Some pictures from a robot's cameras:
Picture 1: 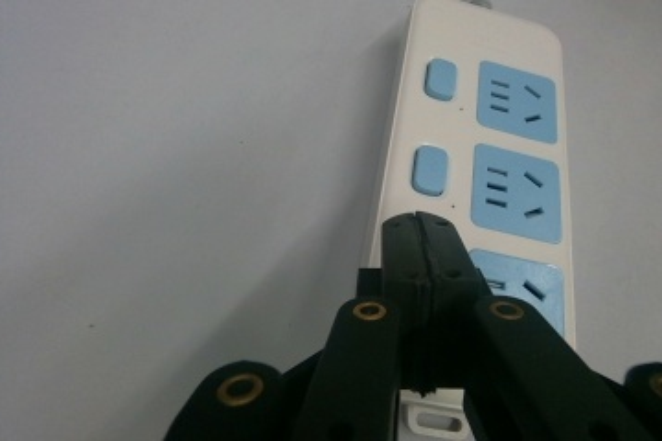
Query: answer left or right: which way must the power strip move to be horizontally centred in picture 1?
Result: left
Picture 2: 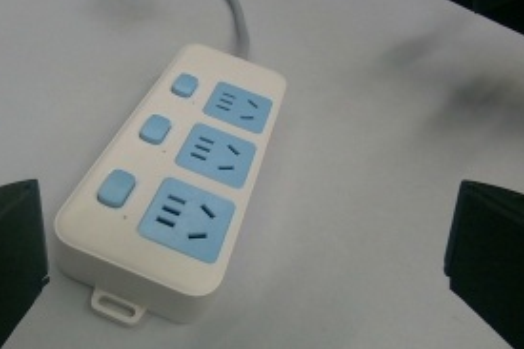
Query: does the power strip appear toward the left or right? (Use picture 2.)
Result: left
